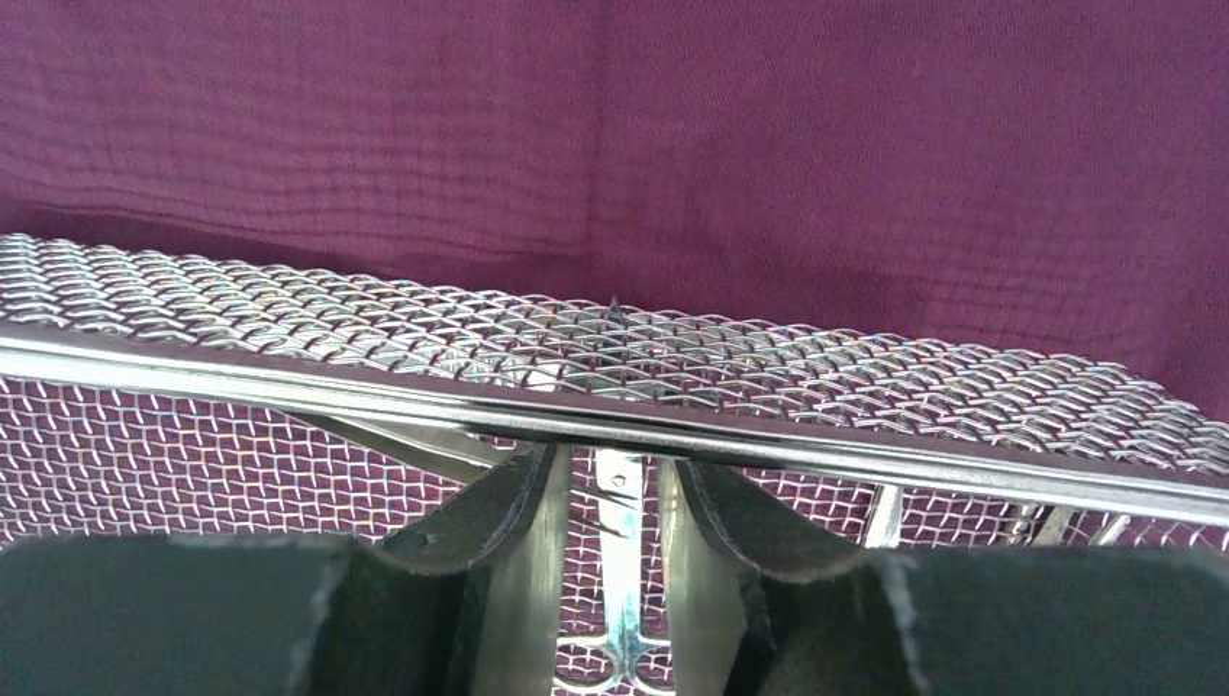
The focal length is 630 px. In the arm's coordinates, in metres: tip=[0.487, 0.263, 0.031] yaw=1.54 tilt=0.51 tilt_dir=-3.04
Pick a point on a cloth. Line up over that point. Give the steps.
Cloth: at (915, 167)
Going straight down, the gripper lands at: (617, 395)
Offset right in the picture ≈ 0.065 m
Offset up in the picture ≈ 0.057 m
Picture right, in the arm's axes = (cos(yaw), sin(yaw)) = (cos(1.54), sin(1.54)) = (0.031, 1.000)
Picture up, in the arm's axes = (-sin(yaw), cos(yaw)) = (-1.000, 0.031)
Move = offset right × picture right + offset up × picture up = 0.065 × (0.031, 1.000) + 0.057 × (-1.000, 0.031) = (-0.055, 0.067) m
New position = tip + move = (0.487, 0.263) + (-0.055, 0.067) = (0.432, 0.330) m
Distance to move = √((-0.055)² + 0.067²) = 0.087 m
Lined up before moving (within 0.02 m)? 0.087 ≥ 0.02, so no
